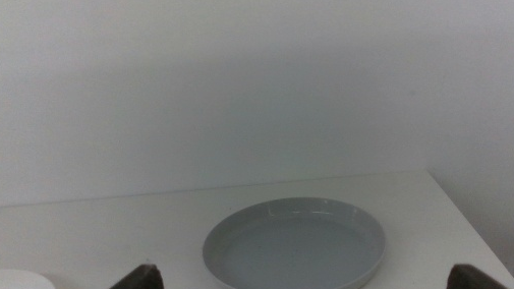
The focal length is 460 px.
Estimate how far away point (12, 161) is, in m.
0.639
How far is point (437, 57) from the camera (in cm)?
60.1
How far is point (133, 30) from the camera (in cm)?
57.4
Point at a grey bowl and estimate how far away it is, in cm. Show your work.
Location: (295, 247)
Opposite edges: (203, 253), (383, 253)
Apparent size = 383 - 203 = 180 px
Actual size ~ 18.1 cm
Depth = focal length * actual size / apparent size = 460 * 18.1 / 180 = 46.3 cm
